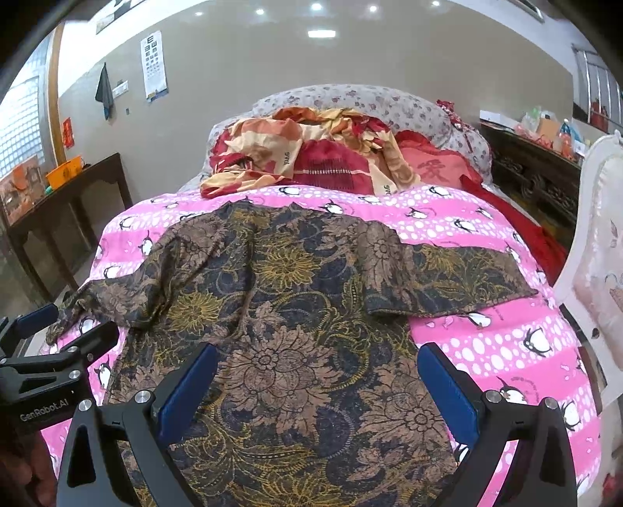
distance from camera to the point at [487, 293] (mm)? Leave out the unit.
311
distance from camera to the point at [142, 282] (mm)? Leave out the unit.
337
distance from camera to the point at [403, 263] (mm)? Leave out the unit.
358
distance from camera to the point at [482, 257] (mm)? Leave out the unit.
347
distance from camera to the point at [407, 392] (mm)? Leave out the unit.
233
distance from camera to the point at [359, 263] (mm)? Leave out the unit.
356
